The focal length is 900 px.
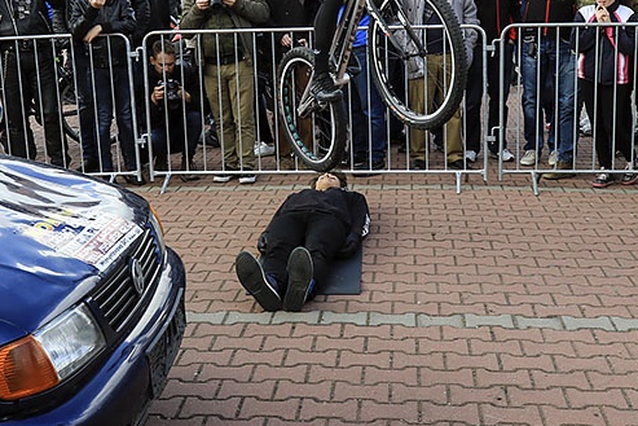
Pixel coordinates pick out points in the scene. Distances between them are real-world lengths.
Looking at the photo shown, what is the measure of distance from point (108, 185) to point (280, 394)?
1.27m

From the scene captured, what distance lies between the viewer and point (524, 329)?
5.09 meters

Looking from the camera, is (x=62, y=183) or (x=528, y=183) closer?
(x=62, y=183)

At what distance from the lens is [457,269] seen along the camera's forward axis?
6.19 metres

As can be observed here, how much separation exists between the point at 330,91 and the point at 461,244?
1.60 meters

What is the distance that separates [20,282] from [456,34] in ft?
10.1

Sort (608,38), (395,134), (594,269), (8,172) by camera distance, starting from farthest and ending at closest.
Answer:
(395,134), (608,38), (594,269), (8,172)

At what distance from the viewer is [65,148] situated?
9.20 m

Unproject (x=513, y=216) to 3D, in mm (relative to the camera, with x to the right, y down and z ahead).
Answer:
(1623, 35, 7463)

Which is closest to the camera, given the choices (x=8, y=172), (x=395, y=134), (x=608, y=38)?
(x=8, y=172)

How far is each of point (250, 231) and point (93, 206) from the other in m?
3.57

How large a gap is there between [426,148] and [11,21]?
167 inches

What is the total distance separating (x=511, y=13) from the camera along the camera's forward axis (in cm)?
961

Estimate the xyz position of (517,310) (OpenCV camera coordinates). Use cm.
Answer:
(119, 59, 540)

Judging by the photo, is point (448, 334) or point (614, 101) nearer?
point (448, 334)

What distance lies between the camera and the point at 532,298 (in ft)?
18.3

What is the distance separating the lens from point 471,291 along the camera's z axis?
18.9 feet

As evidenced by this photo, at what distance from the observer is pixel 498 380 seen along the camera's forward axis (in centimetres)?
447

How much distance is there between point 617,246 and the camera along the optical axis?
6.62 m

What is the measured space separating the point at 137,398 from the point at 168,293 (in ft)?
2.18

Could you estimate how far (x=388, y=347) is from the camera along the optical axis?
492 cm

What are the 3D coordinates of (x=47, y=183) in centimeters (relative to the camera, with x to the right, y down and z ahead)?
(-115, -13, 395)
